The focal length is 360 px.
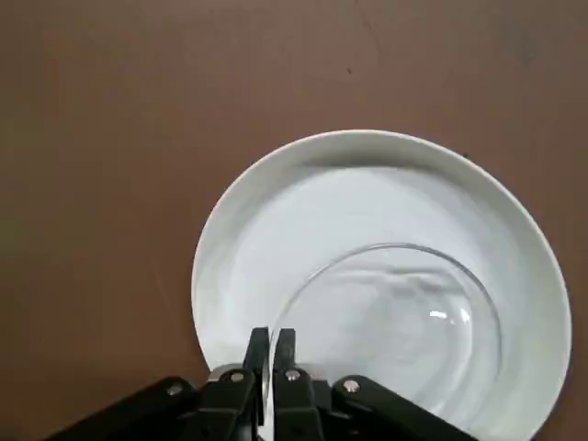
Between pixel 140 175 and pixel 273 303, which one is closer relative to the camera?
pixel 273 303

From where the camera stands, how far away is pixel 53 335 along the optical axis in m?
0.279

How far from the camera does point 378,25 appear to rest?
0.173 metres

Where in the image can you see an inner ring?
[395,312]

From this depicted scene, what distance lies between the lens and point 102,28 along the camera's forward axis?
22.6 centimetres

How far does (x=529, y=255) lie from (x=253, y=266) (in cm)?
14.0

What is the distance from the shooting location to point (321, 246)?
19.5 centimetres

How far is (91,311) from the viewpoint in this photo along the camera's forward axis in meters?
0.262

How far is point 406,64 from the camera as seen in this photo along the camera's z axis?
17.1 centimetres

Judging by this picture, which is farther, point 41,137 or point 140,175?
point 41,137

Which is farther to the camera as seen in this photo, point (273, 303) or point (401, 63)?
point (273, 303)

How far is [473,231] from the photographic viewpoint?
168 mm

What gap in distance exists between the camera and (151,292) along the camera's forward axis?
0.790ft

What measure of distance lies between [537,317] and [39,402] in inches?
14.39

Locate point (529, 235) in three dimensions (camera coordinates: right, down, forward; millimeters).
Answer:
(100, 6, 150)

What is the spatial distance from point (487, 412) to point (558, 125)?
138mm

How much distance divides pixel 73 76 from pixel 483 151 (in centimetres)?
25.7

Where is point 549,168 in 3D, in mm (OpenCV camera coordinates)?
(113, -24, 157)
